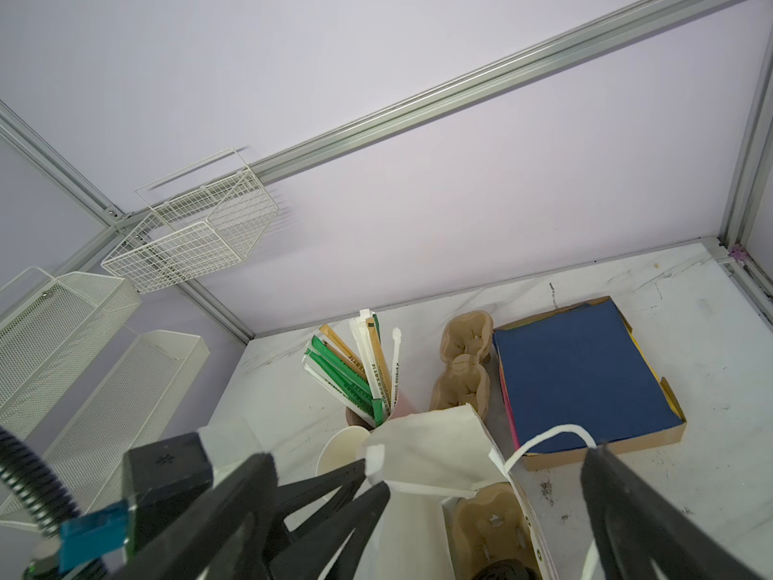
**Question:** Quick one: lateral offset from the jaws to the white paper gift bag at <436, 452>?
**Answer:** 0.9 centimetres to the right.

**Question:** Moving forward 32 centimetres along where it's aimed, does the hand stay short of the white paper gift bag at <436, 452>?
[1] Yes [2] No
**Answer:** [2] No

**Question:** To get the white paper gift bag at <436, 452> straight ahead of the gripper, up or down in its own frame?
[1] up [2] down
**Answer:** [2] down

